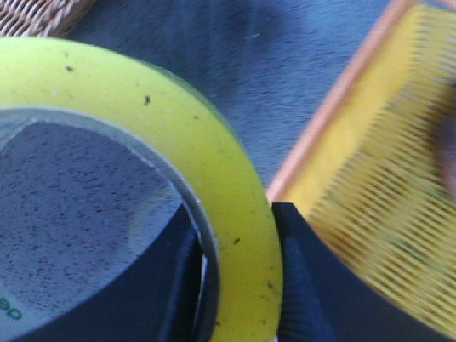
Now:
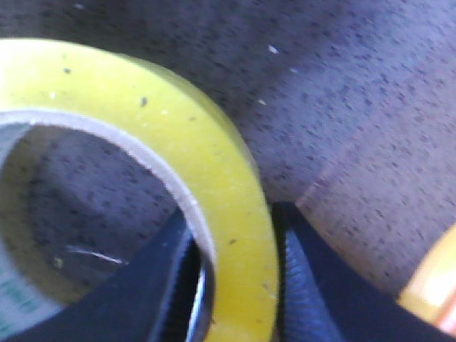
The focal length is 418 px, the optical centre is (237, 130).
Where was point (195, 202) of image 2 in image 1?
moved
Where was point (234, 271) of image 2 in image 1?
moved
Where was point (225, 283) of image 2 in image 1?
moved
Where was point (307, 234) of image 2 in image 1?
on the gripper
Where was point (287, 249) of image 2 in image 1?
on the gripper
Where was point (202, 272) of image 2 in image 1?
moved
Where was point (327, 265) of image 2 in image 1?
on the gripper
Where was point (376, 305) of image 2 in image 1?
on the gripper
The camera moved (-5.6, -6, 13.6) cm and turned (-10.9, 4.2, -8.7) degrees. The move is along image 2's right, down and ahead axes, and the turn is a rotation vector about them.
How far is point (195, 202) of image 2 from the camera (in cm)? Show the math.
Same point in image 1: it moved, so can't triangulate
Estimated depth ≈ 8.9 cm
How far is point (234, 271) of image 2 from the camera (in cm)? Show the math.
Same point in image 1: it moved, so can't triangulate
Estimated depth ≈ 9.2 cm
